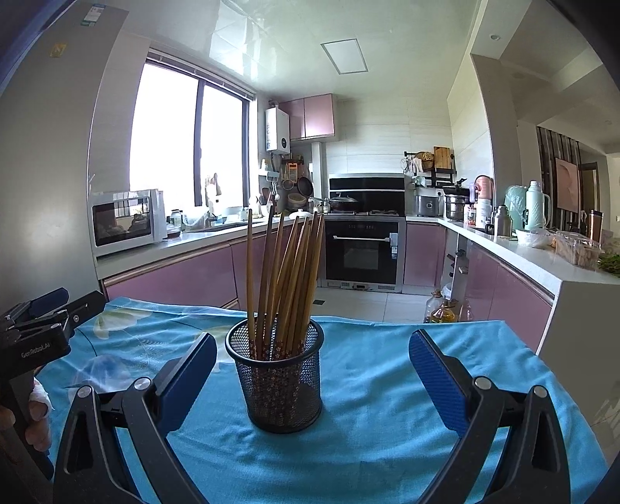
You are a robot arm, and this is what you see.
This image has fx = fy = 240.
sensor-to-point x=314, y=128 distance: 247 centimeters
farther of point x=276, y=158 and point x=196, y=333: point x=276, y=158
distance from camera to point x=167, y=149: 138 centimeters
